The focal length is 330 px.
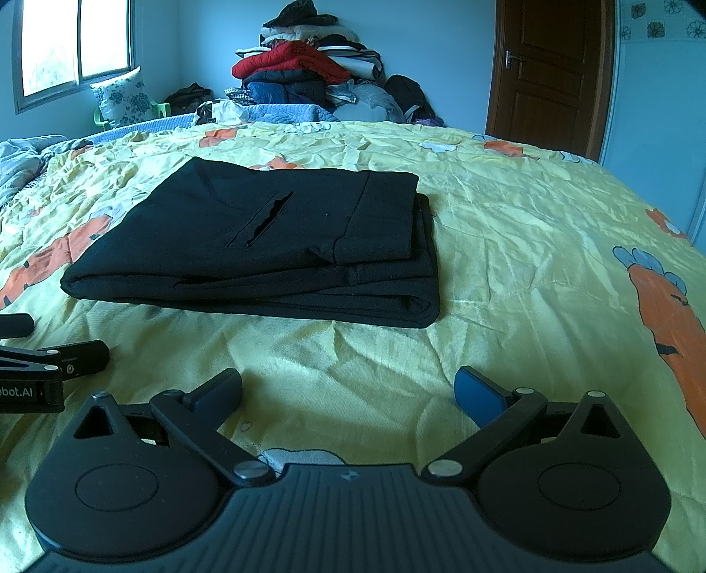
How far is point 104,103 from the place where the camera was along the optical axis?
4.755 ft

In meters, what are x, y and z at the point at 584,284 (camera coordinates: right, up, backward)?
(0.172, 0.010, -0.200)

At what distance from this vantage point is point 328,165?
391 mm

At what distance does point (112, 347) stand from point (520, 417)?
0.658ft

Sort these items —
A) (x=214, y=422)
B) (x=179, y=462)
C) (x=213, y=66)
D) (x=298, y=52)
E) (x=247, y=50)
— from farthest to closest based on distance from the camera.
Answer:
(x=213, y=66) → (x=247, y=50) → (x=298, y=52) → (x=214, y=422) → (x=179, y=462)

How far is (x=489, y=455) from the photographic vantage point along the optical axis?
60 mm

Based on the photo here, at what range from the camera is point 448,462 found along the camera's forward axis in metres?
0.06

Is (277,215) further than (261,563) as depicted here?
Yes

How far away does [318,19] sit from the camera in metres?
1.54

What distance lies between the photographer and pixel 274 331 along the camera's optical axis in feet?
0.56

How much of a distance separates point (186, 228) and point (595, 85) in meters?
2.75

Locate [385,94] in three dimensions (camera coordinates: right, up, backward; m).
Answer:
(0.211, 1.255, -1.756)

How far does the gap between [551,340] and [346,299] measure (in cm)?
11.8

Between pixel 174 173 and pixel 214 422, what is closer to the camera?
pixel 214 422

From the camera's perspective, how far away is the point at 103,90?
1.39 metres

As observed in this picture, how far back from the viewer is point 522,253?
0.23 meters

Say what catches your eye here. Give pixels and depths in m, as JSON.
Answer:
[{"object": "wooden door", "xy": [552, 75], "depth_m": 1.621}]

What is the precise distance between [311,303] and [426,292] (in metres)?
0.06
